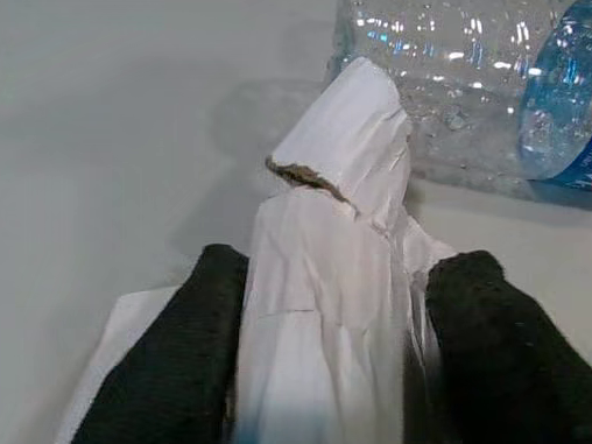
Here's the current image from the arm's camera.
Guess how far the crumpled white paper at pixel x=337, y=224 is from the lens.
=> About 3.4 inches
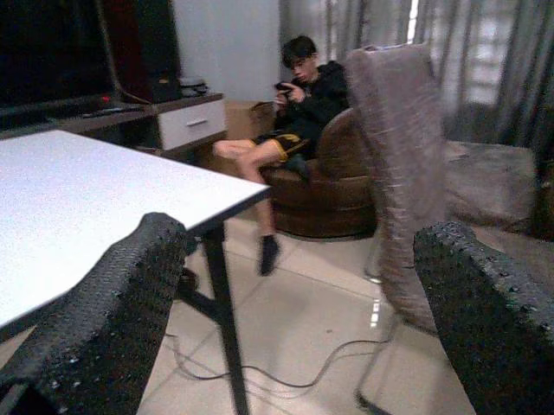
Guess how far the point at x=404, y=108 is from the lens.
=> About 27.9 inches
